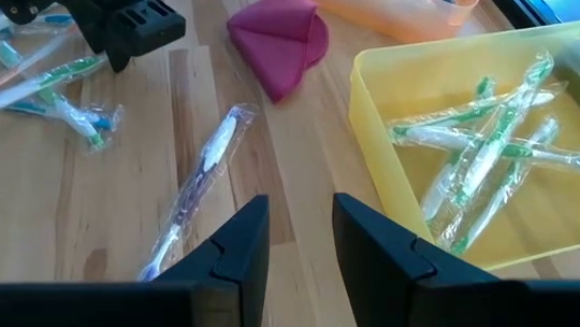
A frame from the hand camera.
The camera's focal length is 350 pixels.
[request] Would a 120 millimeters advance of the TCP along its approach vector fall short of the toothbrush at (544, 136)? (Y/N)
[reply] Y
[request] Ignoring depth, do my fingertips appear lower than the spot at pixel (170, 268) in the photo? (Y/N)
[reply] N.
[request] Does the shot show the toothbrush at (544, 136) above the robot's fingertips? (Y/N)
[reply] Y.
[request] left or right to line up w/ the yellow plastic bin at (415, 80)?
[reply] Right, I think.
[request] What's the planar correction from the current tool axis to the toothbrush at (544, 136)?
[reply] Move the gripper 239 millimeters right and 48 millimeters down.
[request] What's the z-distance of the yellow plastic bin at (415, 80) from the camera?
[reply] Maybe 327 millimeters.
